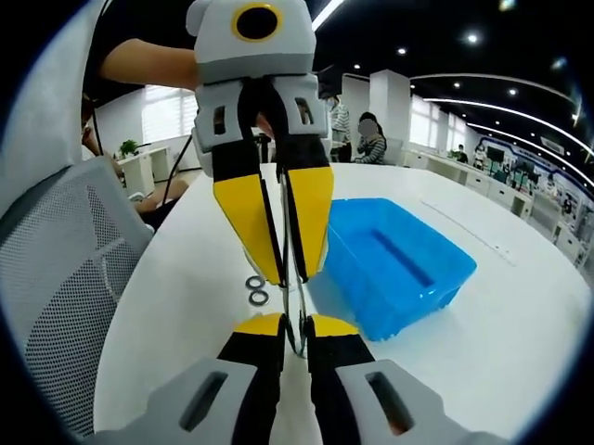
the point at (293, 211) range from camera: 8 cm
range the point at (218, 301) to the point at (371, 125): 226 cm
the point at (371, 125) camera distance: 186 cm
